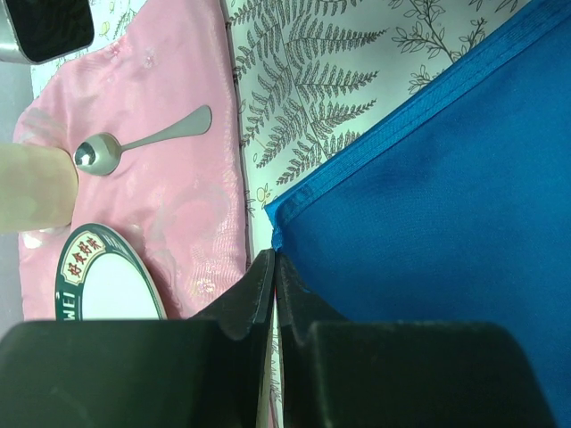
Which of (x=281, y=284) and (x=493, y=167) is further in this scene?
(x=493, y=167)

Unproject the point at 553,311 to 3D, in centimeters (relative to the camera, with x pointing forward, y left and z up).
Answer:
(12.2, -9.7, -3.3)

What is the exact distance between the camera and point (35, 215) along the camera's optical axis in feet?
1.072

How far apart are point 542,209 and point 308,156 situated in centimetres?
10.4

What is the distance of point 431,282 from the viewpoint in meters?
0.146

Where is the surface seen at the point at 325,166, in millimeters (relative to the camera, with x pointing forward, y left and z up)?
(166, -22, 24)

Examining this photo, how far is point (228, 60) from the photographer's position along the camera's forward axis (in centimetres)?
21.1

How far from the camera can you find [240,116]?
0.695 feet

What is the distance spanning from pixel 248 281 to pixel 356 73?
0.115 m

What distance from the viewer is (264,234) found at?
20.8cm

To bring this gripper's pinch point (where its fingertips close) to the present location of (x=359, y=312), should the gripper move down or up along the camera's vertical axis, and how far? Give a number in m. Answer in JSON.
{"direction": "down", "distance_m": 0.026}

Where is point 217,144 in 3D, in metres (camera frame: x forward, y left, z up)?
(0.219, 0.038, 0.046)

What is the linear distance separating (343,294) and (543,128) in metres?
0.103

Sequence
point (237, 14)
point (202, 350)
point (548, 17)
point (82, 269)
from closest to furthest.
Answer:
1. point (202, 350)
2. point (548, 17)
3. point (237, 14)
4. point (82, 269)

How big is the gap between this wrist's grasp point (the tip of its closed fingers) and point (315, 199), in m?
0.040

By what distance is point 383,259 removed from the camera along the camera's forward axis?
0.156m

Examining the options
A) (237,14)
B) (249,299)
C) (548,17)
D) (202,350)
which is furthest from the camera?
(237,14)

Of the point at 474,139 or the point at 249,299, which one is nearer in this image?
the point at 249,299

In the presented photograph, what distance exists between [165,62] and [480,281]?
0.761ft

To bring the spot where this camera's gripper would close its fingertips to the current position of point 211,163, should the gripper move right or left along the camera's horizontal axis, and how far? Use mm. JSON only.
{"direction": "left", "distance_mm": 41}

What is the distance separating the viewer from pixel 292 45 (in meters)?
0.186

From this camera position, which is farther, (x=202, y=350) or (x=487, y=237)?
(x=487, y=237)

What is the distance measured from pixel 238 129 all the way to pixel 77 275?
0.796ft

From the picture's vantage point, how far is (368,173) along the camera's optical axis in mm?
157

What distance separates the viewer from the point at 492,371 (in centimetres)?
3.0

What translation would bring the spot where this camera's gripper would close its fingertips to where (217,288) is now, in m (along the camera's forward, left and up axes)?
(0.064, 0.036, -0.025)

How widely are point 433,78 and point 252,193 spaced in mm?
113
